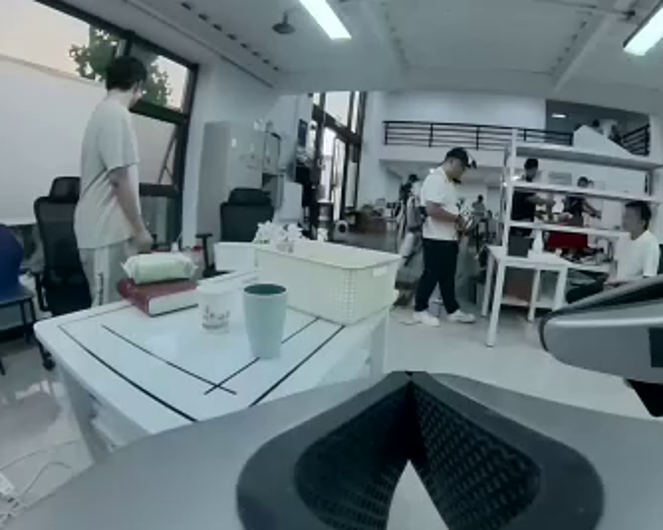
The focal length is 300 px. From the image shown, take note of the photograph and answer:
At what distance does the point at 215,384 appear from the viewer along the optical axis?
1.517 feet

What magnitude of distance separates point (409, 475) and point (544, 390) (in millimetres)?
1143

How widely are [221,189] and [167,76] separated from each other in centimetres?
142.4

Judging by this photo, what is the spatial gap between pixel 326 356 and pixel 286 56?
3.999 meters

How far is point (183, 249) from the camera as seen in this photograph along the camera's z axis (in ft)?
10.778

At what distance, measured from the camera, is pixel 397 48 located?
2.716 m

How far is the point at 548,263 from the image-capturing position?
6.337 feet

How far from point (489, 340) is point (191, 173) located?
351.5 centimetres

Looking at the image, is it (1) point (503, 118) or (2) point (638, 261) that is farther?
(1) point (503, 118)

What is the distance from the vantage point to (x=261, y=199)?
9.617 feet

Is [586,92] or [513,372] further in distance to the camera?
[586,92]

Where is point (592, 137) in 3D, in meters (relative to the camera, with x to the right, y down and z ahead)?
(4.176, -2.034, 3.437)

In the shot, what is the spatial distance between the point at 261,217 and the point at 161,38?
2.135 m

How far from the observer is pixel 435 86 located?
3.180m

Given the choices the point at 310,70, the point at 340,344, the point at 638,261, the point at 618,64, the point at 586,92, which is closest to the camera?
the point at 340,344

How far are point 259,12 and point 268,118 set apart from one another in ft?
5.545

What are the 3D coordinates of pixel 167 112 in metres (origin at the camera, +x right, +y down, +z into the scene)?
(-1.869, -1.601, 2.999)

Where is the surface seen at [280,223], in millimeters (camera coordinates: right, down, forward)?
(-661, -530, 3935)

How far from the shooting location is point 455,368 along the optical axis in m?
2.034

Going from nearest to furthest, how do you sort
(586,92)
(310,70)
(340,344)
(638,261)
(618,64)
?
(340,344) < (638,261) < (618,64) < (586,92) < (310,70)

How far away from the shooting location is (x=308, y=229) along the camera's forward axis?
198.07 inches

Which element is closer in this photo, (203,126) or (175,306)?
(175,306)

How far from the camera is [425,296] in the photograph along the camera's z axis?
2860 millimetres
